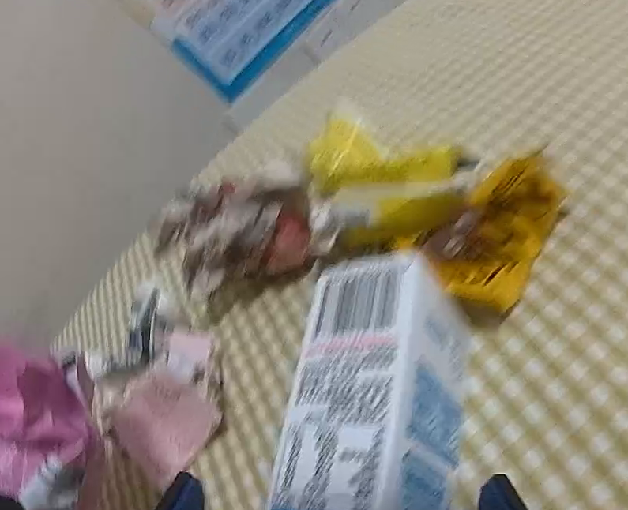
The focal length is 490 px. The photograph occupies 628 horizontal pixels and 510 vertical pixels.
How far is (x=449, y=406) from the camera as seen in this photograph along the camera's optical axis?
15.0 centimetres

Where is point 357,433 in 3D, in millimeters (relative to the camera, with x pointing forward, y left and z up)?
(123, -12, -47)

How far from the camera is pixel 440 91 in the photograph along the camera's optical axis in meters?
0.29

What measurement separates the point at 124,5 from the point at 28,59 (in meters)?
0.14

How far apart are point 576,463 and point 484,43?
275mm

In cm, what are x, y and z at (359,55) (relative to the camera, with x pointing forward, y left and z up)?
(38.5, -3.5, 17.0)

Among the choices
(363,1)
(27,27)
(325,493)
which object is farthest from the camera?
(363,1)

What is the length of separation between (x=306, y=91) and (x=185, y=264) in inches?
8.20

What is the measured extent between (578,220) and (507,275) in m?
0.05

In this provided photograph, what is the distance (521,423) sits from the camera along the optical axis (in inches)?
5.79

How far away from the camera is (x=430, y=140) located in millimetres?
266

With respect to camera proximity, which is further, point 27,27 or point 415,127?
point 27,27

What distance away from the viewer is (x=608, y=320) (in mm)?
149

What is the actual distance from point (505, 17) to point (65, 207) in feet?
1.70

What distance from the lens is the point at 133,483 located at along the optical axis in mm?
243

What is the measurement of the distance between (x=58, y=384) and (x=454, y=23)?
0.35 meters

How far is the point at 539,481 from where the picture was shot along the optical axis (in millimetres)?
131

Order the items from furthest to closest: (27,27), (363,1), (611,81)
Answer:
(363,1) → (27,27) → (611,81)

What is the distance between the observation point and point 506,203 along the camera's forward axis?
0.536 ft

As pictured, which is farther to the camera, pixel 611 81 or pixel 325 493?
pixel 611 81

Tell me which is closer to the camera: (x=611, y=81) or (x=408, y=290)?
(x=408, y=290)

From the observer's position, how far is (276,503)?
0.403 ft

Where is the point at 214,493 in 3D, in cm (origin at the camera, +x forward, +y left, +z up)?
(20.6, 4.9, -11.0)
